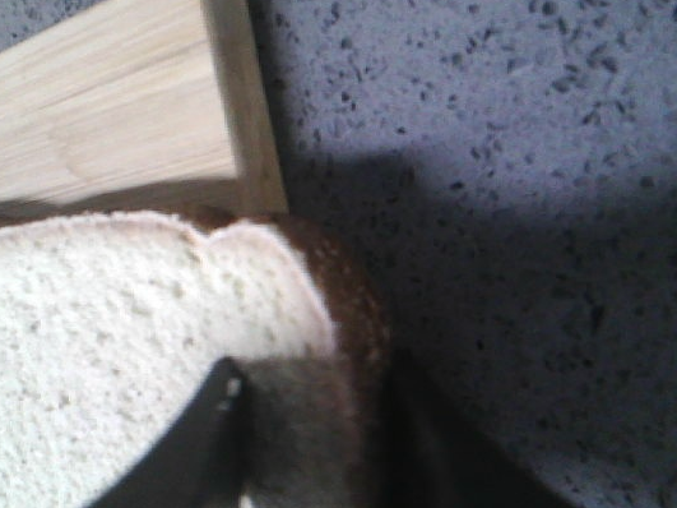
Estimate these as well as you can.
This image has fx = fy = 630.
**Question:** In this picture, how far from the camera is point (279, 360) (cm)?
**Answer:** 10.8 cm

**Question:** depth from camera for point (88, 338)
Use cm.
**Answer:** 13.8 cm

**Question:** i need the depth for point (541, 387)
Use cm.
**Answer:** 12.7 cm

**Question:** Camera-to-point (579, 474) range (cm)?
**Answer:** 12.6 cm

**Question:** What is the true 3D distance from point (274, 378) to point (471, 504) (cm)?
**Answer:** 4.7 cm

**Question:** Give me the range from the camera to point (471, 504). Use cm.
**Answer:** 7.0 cm

